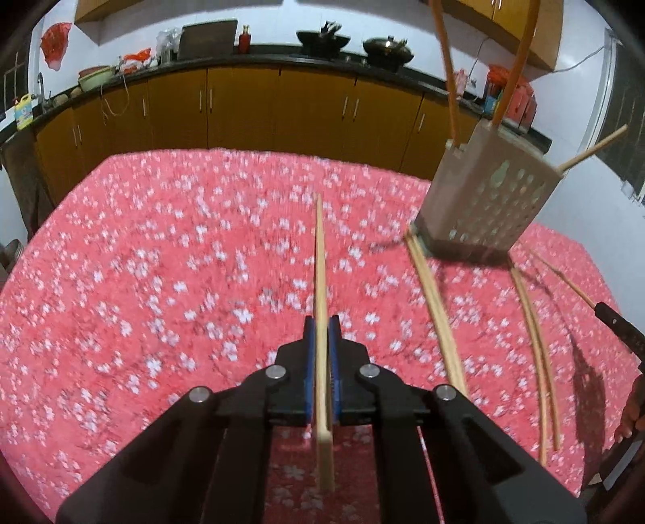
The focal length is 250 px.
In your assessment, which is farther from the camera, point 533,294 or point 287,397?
point 533,294

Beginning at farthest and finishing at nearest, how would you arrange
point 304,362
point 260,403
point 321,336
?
1. point 321,336
2. point 304,362
3. point 260,403

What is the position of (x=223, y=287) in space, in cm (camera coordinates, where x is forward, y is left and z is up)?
(17.3, 7.2, -1.8)

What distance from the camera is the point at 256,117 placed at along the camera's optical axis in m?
1.102

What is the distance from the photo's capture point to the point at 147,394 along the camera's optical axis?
10.8 cm

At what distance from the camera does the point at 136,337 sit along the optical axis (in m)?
0.130

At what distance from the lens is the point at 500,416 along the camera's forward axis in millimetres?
127

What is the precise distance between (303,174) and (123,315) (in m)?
0.253

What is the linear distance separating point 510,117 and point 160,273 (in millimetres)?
2160

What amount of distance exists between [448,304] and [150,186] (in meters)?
0.354

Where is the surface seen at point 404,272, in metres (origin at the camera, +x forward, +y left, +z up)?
(0.215, -0.075, -0.008)

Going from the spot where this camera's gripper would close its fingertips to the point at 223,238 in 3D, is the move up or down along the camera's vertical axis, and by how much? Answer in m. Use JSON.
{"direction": "up", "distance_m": 0.057}

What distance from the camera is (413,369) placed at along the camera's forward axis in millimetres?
152

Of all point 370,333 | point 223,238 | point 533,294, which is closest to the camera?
point 370,333

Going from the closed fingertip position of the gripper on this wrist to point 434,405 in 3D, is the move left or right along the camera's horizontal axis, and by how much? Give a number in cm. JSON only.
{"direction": "right", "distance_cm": 3.6}

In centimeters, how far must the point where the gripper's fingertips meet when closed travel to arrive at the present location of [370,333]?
5.4

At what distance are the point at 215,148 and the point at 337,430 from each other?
145.0 centimetres

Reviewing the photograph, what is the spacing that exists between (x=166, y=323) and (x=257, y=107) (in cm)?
126.0

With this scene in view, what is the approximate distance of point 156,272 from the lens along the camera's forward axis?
0.552ft

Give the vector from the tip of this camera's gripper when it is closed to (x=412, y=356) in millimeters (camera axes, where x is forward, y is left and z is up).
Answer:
(29, -65, -32)

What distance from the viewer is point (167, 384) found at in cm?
11.6

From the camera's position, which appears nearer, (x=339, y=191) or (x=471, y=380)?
(x=471, y=380)

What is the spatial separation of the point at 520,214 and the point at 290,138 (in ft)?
4.106

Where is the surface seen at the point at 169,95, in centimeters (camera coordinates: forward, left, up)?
(90.8, 81.0, 89.7)

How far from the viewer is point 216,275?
0.586 feet

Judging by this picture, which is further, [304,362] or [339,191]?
[339,191]

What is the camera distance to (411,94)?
1.025m
